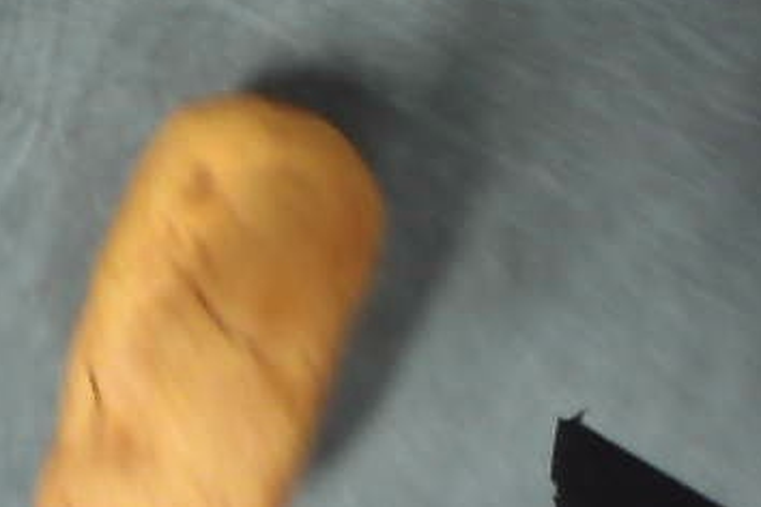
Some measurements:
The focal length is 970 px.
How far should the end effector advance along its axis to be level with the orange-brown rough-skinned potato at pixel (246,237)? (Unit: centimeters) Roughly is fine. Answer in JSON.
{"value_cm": 5}
